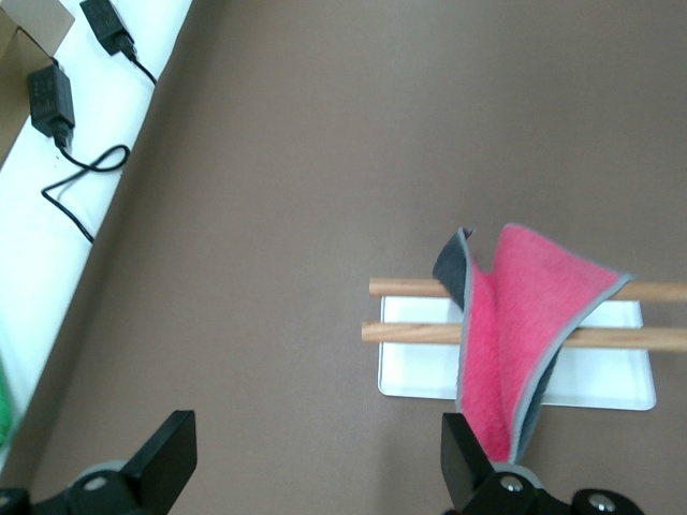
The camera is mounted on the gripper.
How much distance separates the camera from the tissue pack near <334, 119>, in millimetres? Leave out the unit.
not in frame
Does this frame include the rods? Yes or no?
yes
